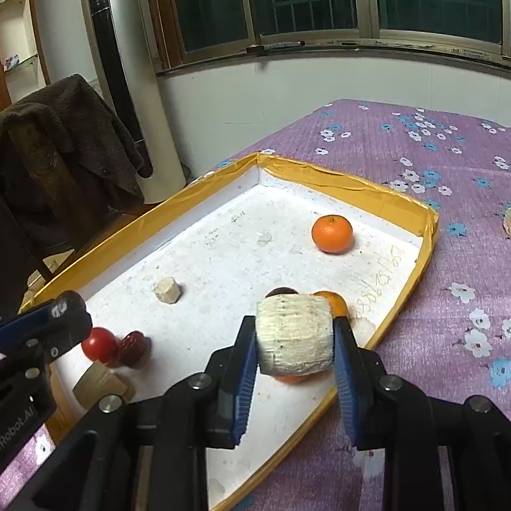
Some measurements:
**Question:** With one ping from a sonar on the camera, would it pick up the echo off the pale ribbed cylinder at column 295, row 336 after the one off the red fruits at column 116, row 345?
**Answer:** no

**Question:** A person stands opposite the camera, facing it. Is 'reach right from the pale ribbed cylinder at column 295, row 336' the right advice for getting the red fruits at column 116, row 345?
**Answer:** yes

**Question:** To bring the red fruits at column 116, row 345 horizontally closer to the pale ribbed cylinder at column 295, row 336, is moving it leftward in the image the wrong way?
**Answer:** yes

